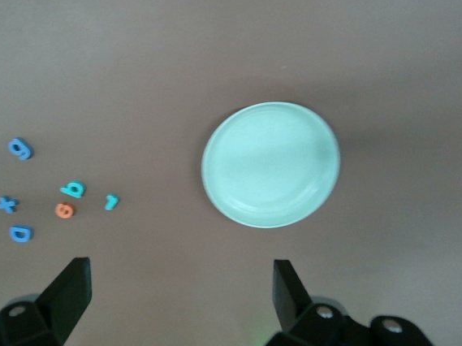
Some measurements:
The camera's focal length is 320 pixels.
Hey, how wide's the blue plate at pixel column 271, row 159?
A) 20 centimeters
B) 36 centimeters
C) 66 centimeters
A
